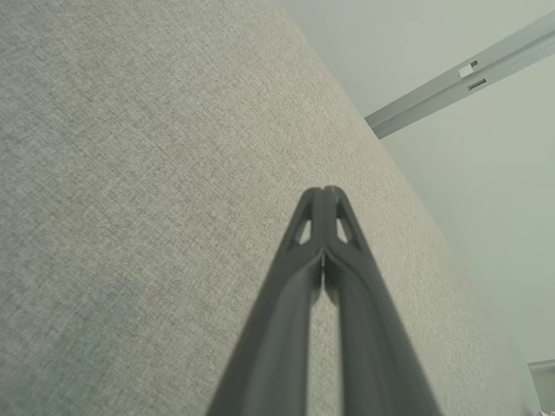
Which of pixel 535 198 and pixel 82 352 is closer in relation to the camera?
pixel 82 352

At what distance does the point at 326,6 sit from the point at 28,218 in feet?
2.11

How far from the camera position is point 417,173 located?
80.8cm

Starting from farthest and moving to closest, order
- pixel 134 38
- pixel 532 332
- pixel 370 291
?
pixel 532 332, pixel 134 38, pixel 370 291

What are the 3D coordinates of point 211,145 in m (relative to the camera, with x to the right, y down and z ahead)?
(-0.037, -0.035, 0.202)

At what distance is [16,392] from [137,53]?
0.508 feet

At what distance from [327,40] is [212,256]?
607mm

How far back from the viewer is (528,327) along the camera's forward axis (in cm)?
102.3

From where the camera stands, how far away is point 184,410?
15.2 centimetres

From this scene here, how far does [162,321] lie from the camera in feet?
0.51

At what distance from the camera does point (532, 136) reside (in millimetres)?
669

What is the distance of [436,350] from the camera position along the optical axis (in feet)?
1.04

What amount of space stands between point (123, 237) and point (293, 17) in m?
0.63

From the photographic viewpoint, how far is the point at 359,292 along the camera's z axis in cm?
6.8

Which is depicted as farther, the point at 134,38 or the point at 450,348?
the point at 450,348

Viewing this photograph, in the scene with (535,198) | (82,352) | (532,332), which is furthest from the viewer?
(532,332)

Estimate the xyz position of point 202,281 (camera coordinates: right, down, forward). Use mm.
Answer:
(-34, 34, 173)

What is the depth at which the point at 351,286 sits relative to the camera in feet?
0.23

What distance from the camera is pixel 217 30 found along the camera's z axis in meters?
0.24

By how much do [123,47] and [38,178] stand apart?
0.08 meters

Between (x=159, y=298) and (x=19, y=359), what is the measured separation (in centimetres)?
5.0

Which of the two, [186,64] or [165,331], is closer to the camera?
[165,331]

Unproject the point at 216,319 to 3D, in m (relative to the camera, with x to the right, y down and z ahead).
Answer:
(-0.027, 0.051, 0.172)
